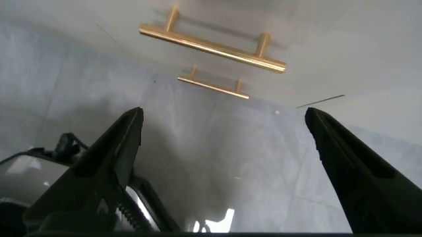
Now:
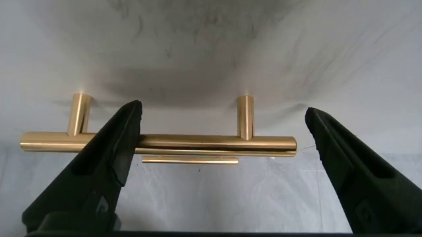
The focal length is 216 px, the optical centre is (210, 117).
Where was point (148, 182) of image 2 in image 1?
[172, 104]
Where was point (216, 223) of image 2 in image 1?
[217, 150]
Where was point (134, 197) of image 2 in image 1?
[158, 113]
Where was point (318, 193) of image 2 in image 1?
[304, 150]
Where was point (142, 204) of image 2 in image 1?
[163, 120]
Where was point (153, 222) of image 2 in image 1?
[169, 135]
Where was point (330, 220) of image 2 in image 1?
[306, 173]
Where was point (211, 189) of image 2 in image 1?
[219, 124]
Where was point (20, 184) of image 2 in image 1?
[74, 81]
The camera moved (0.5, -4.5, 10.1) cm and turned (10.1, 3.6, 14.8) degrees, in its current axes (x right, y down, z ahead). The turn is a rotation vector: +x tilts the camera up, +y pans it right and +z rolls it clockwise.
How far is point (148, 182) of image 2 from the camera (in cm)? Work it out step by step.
Same point in image 1: (172, 104)
Lens distortion: small
With the camera's turn undone = (172, 104) rotated by (-10.1, -3.6, -14.8) degrees = (160, 154)
Shift in y = 154 - 182 = -28 px
Pixels from centre = 154 - 117 = 37 px
Depth = (focal length · move down - pixels from centre · move ahead) / shift = (216 · (-4.5) - 37 · 10.1) / (-28) = (-972 - 373.7) / (-28) = -1345.7 / (-28) = 48.1 cm
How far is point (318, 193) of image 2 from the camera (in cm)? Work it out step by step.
Same point in image 1: (304, 150)
Lens distortion: small
With the camera's turn undone = (304, 150) rotated by (-10.1, -3.6, -14.8) degrees = (301, 164)
Shift in y = 164 - 193 = -29 px
Pixels from centre = 164 - 117 = 47 px
Depth = (focal length · move down - pixels from centre · move ahead) / shift = (216 · (-4.5) - 47 · 10.1) / (-29) = (-972 - 474.7) / (-29) = -1446.7 / (-29) = 49.9 cm
